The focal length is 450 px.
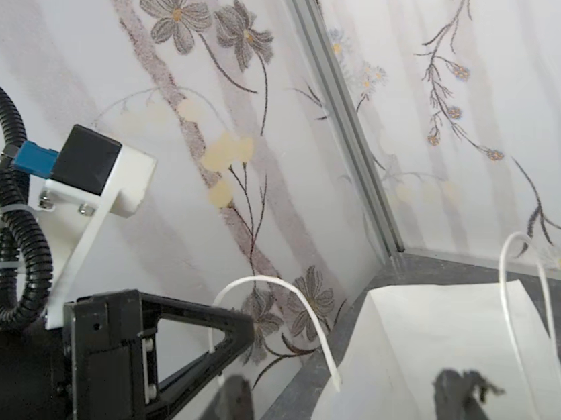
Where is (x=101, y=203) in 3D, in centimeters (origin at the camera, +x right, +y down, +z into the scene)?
(-8.7, -0.5, 24.0)

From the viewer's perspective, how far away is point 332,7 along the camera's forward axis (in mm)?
689

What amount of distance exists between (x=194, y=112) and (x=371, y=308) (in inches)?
15.50

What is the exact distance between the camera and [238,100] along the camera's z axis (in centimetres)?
67.2

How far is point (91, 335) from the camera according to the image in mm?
216

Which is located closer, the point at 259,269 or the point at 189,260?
the point at 189,260

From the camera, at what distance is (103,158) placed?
0.792 ft

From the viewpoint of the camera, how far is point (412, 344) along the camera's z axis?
1.143 feet

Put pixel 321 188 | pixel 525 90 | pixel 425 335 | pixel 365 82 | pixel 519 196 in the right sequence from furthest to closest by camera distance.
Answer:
pixel 321 188, pixel 365 82, pixel 519 196, pixel 525 90, pixel 425 335

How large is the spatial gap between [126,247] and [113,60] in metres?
0.21

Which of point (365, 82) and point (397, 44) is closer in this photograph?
point (397, 44)

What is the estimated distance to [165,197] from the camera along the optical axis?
62.1cm

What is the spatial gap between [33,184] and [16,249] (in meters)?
0.03

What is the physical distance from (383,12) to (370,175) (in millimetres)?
285

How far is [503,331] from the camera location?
0.31 meters

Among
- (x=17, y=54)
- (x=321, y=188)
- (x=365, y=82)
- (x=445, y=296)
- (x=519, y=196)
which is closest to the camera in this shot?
(x=445, y=296)

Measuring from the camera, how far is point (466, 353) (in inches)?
12.98

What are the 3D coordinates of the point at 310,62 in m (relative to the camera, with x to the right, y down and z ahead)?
(0.055, -0.235, 0.744)

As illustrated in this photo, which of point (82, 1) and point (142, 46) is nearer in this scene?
point (82, 1)

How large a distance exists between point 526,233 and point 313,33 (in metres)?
0.45

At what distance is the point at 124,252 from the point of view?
59.6 centimetres

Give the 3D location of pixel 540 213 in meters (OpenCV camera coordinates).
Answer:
(0.382, 0.004, 0.631)

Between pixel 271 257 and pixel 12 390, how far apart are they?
52.5 centimetres
